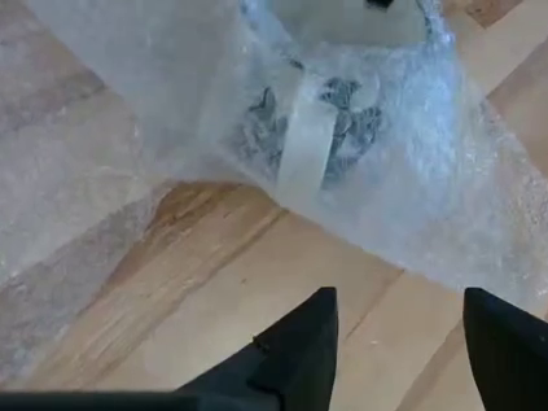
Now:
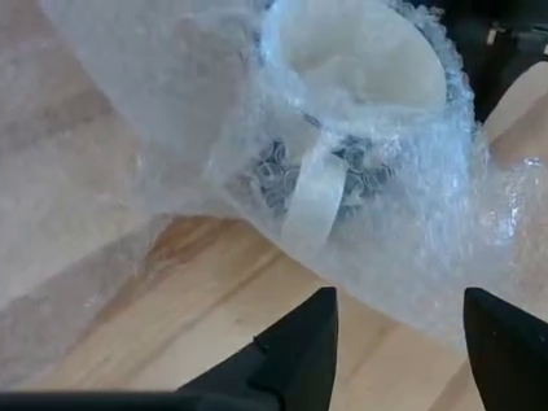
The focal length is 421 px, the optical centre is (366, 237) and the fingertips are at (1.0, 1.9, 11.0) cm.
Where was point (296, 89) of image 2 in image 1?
[280, 34]
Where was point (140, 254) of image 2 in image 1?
[144, 220]
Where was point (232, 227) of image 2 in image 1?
[232, 192]
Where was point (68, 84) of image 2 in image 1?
[59, 65]
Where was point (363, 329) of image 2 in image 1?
[367, 285]
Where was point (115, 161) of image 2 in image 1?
[113, 134]
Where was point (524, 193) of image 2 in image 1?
[515, 151]
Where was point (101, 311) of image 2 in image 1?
[111, 275]
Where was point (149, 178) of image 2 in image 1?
[146, 149]
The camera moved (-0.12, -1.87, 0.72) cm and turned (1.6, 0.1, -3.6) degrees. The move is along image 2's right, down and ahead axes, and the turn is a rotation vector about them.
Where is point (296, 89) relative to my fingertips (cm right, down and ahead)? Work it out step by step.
Match in image 1: (280, 34)
Lens distortion: small
Without the rotation = (280, 34) rotated by (-1.6, -0.1, 3.6) degrees = (293, 43)
Disparity in y = 43 − 89 = -46 px
Pixels from centre = 43 − 237 = -194 px
Depth = (focal length × move down − pixels from centre × move ahead) / disparity = (421 × (-1.87) − (-194) × 0.72) / (-46) = (-787.27 − (-139.68)) / (-46) = -647.59 / (-46) = 14.1 cm
Right of the camera = (x − centre x) × depth / focal length = (296 − 366) × 14.1 / 421 = -2.3 cm
Down from the camera = (y − centre y) × depth / focal length = (89 − 237) × 14.1 / 421 = -5.0 cm
From the fingertips = (right, down, depth) − fingertips = (-2.3, -5.0, 14.1) − (1.0, 1.9, 11.0) = (-3.3, -6.9, 3.1) cm
Between the fingers? no
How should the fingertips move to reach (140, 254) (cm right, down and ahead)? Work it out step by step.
Match in image 1: (144, 220)
Lens distortion: small
Without the rotation = (144, 220) rotated by (-1.6, -0.1, 3.6) degrees = (144, 218)
Disparity in y = 218 − 254 = -36 px
Pixels from centre = 218 − 237 = -19 px
Depth = (focal length × move down − pixels from centre × move ahead) / disparity = (421 × (-1.87) − (-19) × 0.72) / (-36) = (-787.27 − (-13.68)) / (-36) = -773.59 / (-36) = 21.5 cm
Right of the camera = (x − centre x) × depth / focal length = (140 − 366) × 21.5 / 421 = -11.5 cm
Down from the camera = (y − centre y) × depth / focal length = (254 − 237) × 21.5 / 421 = 0.9 cm
From the fingertips = (right, down, depth) − fingertips = (-11.5, 0.9, 21.5) − (1.0, 1.9, 11.0) = (-12.5, -1.0, 10.5) cm
Between the fingers? no
